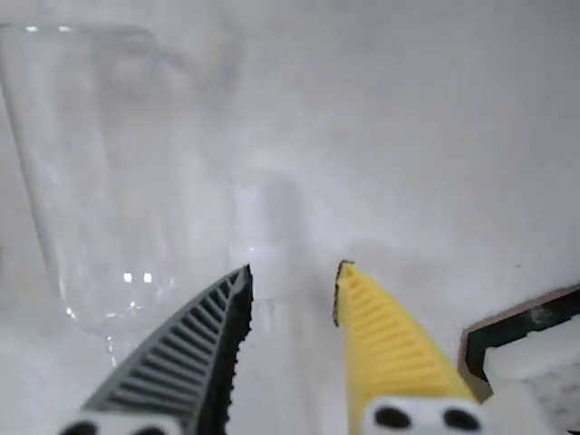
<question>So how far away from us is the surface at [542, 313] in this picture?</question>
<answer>about 0.144 m</answer>
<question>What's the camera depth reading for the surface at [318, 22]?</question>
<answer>about 0.130 m</answer>
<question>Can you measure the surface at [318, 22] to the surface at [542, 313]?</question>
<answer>about 0.125 m</answer>
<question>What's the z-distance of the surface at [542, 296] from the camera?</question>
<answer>about 0.142 m</answer>
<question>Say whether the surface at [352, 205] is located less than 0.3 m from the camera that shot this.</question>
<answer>yep</answer>
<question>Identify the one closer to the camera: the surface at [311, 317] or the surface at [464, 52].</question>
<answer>the surface at [464, 52]</answer>
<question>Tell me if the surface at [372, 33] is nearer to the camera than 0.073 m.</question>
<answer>nope</answer>
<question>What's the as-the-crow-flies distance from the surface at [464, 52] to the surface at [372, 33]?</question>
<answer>about 0.029 m</answer>
